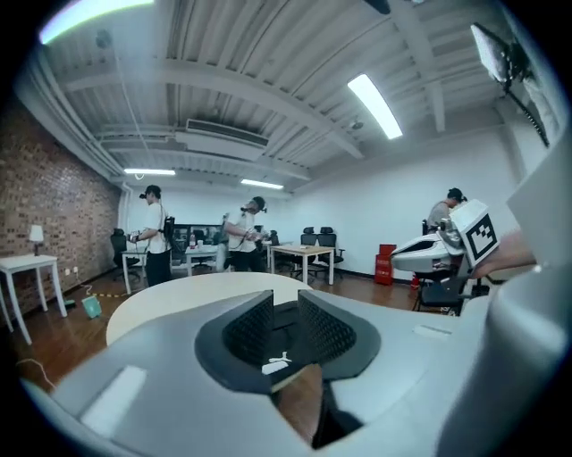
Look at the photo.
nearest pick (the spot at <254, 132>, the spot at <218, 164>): the spot at <254, 132>
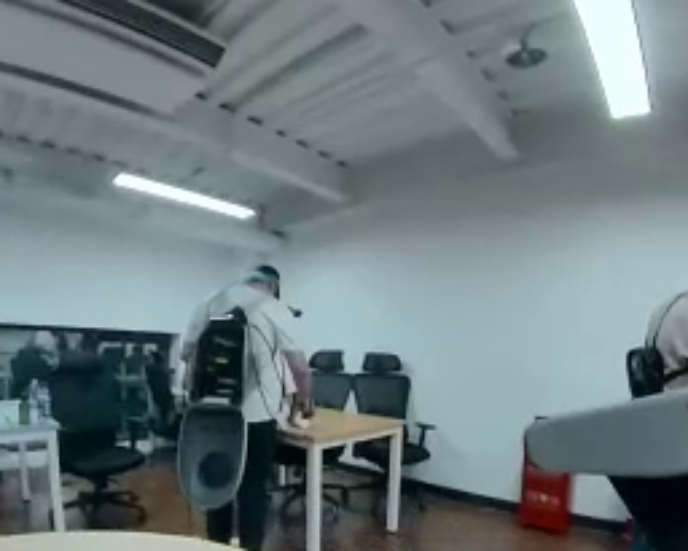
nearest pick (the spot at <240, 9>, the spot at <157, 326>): the spot at <240, 9>
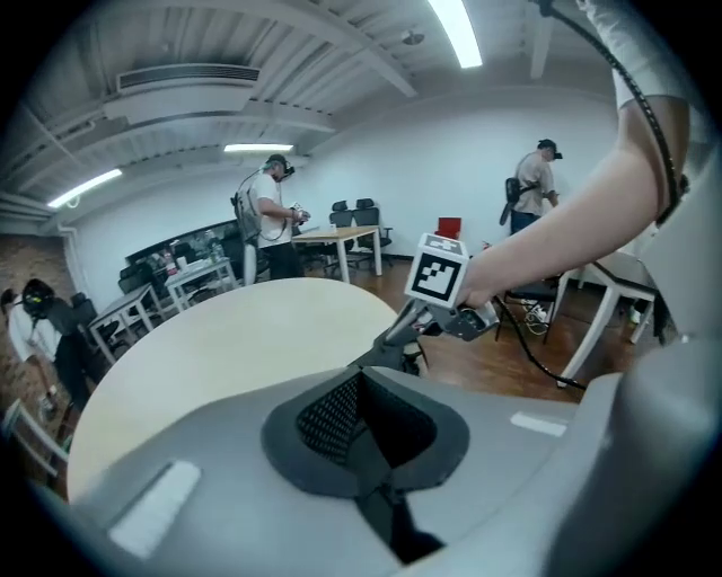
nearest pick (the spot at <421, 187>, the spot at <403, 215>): the spot at <421, 187>
